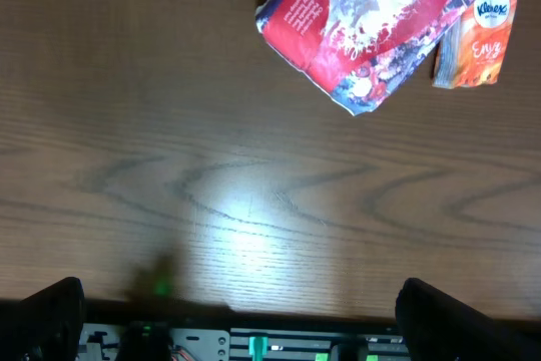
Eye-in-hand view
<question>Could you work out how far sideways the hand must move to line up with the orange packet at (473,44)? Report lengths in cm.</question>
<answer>right by 19.5</answer>
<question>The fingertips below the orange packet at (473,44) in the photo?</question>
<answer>yes</answer>
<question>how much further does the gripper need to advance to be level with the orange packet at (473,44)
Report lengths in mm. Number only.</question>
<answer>219</answer>
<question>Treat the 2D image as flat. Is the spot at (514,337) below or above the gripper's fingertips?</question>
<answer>below</answer>
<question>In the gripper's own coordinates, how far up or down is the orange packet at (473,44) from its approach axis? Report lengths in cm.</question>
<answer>up by 5.6</answer>
